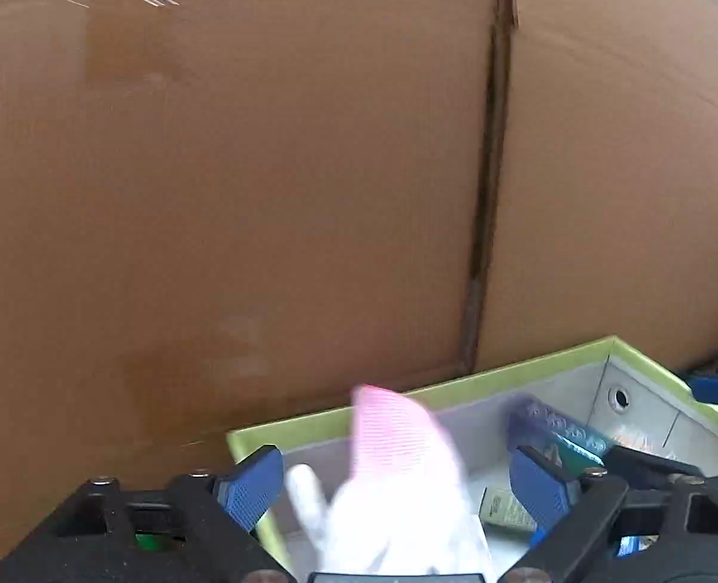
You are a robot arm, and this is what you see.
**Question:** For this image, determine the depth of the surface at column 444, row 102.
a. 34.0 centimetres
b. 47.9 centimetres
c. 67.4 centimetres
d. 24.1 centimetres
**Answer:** d

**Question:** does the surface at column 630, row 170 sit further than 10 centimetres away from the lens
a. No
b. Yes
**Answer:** b

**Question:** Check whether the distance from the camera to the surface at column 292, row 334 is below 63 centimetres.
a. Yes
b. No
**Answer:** a

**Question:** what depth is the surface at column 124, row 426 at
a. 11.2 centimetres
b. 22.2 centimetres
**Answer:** b

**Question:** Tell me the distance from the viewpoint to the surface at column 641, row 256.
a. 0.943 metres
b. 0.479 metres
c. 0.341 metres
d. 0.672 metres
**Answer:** c

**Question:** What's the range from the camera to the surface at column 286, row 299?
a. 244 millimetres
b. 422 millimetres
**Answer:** a

